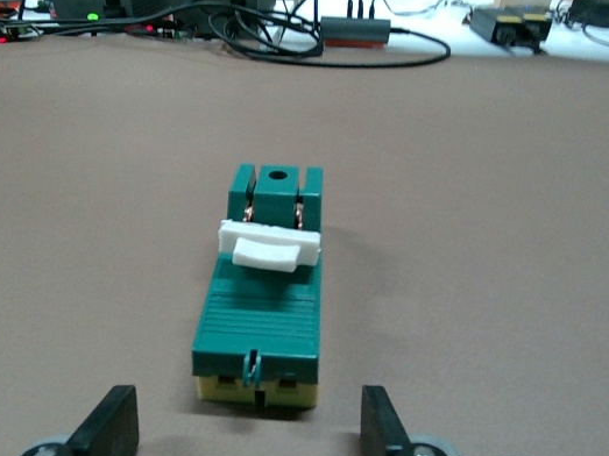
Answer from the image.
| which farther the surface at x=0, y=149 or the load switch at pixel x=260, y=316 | The surface at x=0, y=149. |
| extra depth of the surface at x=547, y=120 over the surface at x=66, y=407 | 254 mm. |
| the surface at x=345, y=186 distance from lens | 302 mm. |
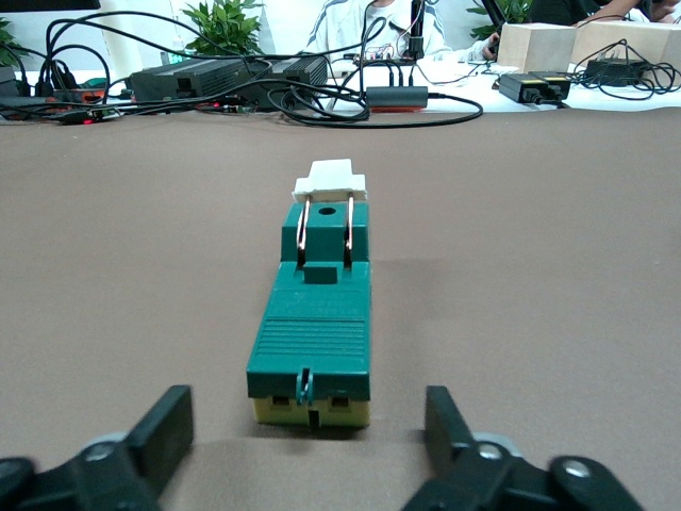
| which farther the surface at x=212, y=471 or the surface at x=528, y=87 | The surface at x=528, y=87. |
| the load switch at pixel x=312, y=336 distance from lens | 155 mm. |
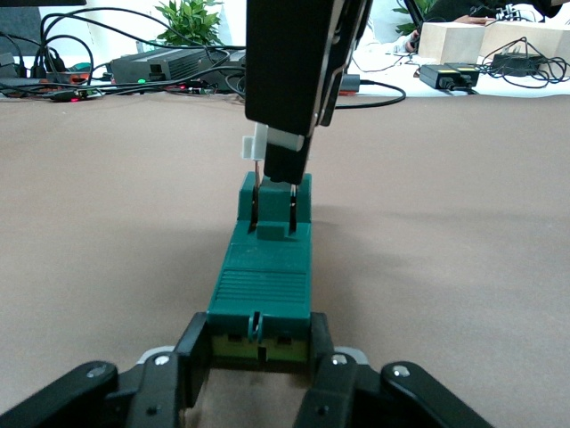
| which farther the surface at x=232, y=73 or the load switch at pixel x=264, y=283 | The surface at x=232, y=73. |
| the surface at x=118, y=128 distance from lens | 464 mm. |
